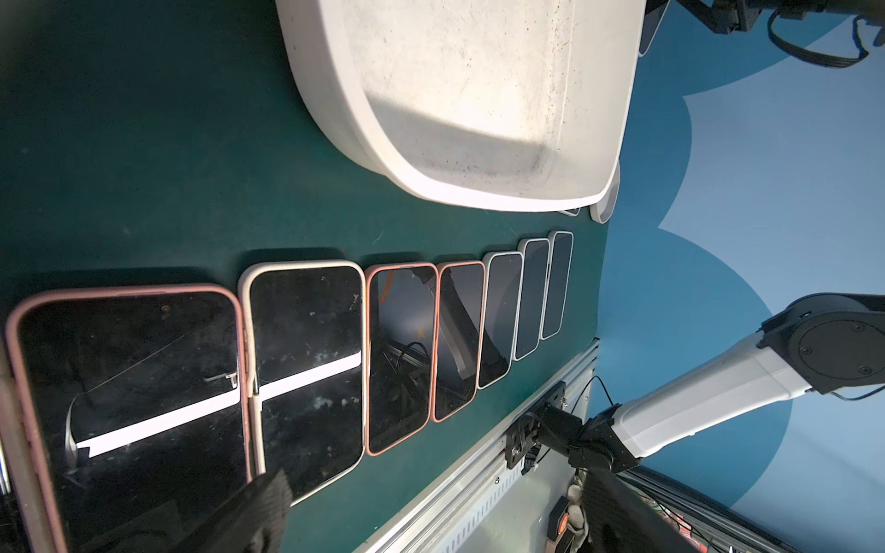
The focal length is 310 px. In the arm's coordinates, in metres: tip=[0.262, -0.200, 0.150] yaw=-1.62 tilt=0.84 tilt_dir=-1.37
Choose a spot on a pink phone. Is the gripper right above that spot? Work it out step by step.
Pink phone: at (127, 363)
Where the gripper would land: (273, 341)
Gap right in the picture ≈ -0.060 m
Gap up in the picture ≈ 0.009 m (measured in the arm's xy plane; from this camera angle, the point appears below the landing spot)
Picture right, in the arm's axes = (cos(yaw), sin(yaw)) = (cos(-1.62), sin(-1.62)) = (-0.049, -0.999)
Picture up, in the arm's axes = (-sin(yaw), cos(yaw)) = (0.999, -0.049)
Move = gap right * picture right + gap up * picture up = -0.060 * (-0.049, -0.999) + 0.009 * (0.999, -0.049) = (0.012, 0.059) m
Goal = tip + move = (0.262, -0.200) + (0.012, 0.059) = (0.274, -0.141) m
Distance to move = sqrt(0.012^2 + 0.059^2) = 0.060 m
Lined up (within 0.02 m)? 0.060 >= 0.02, so no
